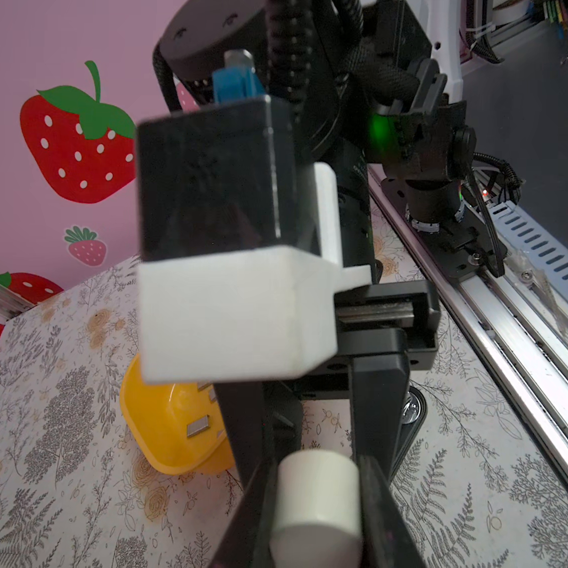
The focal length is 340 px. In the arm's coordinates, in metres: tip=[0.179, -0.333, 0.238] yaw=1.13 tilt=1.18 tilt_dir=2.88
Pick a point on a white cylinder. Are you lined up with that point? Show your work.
White cylinder: pixel (316, 498)
Spot straight below the gripper: (316, 476)
Error right in the image: about 0.007 m
Error up in the image: about -0.008 m
Image right, in the arm's axes = (cos(yaw), sin(yaw)) = (cos(1.13), sin(1.13)) = (0.427, 0.904)
Image up, in the arm's axes = (-sin(yaw), cos(yaw)) = (-0.904, 0.427)
Move = error right * image right + error up * image up = 0.007 * (0.427, 0.904) + (-0.008) * (-0.904, 0.427) = (0.010, 0.003) m
New position = tip + move = (0.179, -0.333) + (0.010, 0.003) = (0.189, -0.330) m
Length of the move = sqrt(0.010^2 + 0.003^2) = 0.010 m
Lined up (within 0.02 m)? 0.010 < 0.02, so yes
